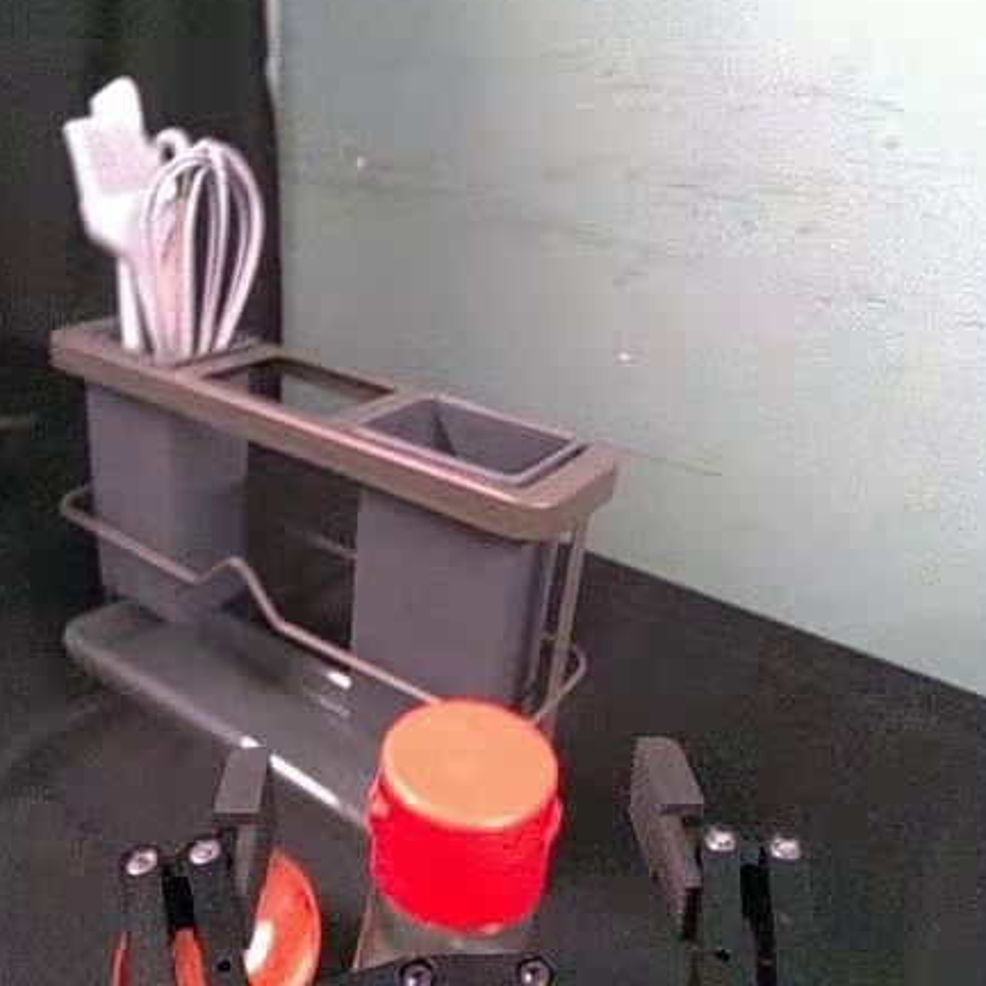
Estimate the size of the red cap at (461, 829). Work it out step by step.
Real size ≈ 3.4 cm
Edges: (445, 930), (483, 703)
Size in the image = √((483 − 445)² + (930 − 703)²) = 230 px
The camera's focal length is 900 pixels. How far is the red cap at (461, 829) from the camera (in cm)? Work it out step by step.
Depth = focal length × real size / size in the image = 900 × 3.4 / 230 = 13.3 cm
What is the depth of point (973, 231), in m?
0.642
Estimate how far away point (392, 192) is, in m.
0.922
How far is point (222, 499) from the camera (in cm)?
38.4
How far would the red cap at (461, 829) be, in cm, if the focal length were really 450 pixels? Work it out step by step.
Depth = focal length × real size / size in the image = 450 × 3.4 / 230 = 6.7 cm
